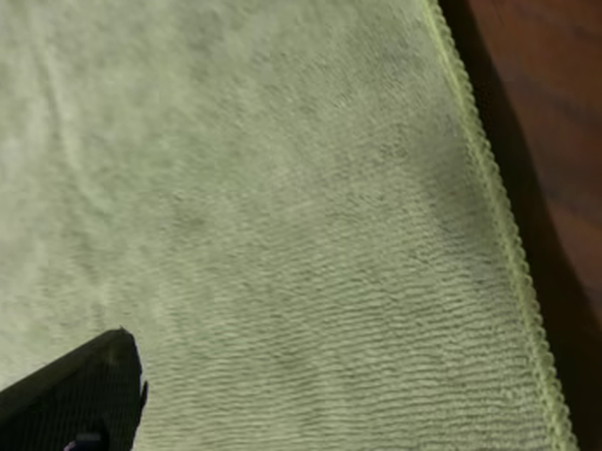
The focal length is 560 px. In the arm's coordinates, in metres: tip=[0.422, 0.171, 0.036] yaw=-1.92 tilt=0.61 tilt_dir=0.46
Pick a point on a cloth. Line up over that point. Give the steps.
Cloth: pixel (151, 99)
Where the gripper would land: (465, 307)
Error right in the image ≈ -0.108 m
Error up in the image ≈ 0.056 m
Image right, in the arm's axes = (cos(yaw), sin(yaw)) = (cos(-1.92), sin(-1.92)) = (-0.342, -0.940)
Image up, in the arm's axes = (-sin(yaw), cos(yaw)) = (0.940, -0.342)
Move = error right × image right + error up × image up = -0.108 × (-0.342, -0.940) + 0.056 × (0.940, -0.342) = (0.090, 0.082) m
Goal = tip + move = (0.422, 0.171) + (0.090, 0.082) = (0.512, 0.253) m
Distance to move = √(0.090² + 0.082²) = 0.122 m
Lined up before the move (within 0.02 m)? 0.122 ≥ 0.02, so no
